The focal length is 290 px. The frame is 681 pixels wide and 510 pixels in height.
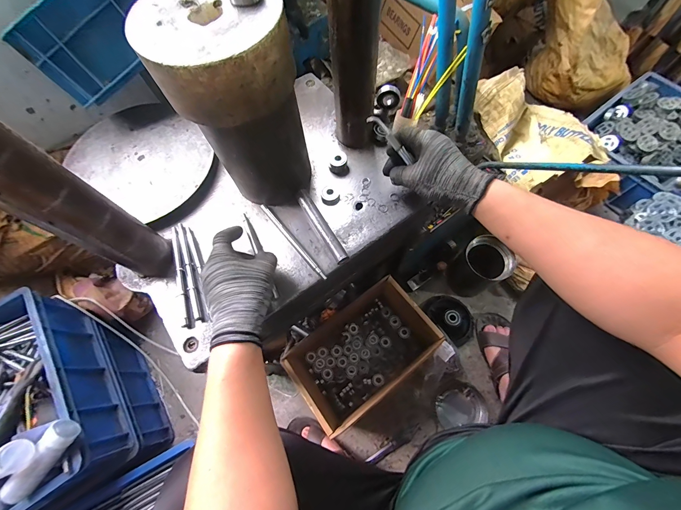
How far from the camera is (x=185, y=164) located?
508mm

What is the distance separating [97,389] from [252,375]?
0.562 m

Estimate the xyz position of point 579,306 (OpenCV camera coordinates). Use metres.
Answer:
(0.276, 0.059, 0.340)

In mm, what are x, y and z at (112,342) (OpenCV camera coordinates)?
(-598, 230, 771)

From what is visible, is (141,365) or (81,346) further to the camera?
(141,365)

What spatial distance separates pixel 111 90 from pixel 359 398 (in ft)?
2.650

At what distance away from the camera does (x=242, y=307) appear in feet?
1.097

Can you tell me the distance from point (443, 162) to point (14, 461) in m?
0.787

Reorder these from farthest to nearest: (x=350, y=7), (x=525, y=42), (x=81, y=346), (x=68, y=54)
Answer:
(x=525, y=42) → (x=81, y=346) → (x=68, y=54) → (x=350, y=7)

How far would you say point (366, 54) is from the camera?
0.391m

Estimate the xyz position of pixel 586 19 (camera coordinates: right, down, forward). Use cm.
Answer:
(66.5, -63.7, 79.5)

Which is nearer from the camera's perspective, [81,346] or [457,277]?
[81,346]

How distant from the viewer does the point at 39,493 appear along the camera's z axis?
502 mm

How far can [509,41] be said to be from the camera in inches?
43.65

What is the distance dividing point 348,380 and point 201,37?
0.742 metres

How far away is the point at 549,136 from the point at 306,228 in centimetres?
79.9

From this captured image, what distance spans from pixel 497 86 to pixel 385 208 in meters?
0.613

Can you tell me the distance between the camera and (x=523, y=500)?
0.268 meters

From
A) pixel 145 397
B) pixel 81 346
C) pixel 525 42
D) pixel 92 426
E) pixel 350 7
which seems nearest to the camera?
pixel 350 7

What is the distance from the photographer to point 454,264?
0.871 meters

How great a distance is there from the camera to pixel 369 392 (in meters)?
0.743

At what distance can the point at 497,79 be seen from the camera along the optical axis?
2.640 feet
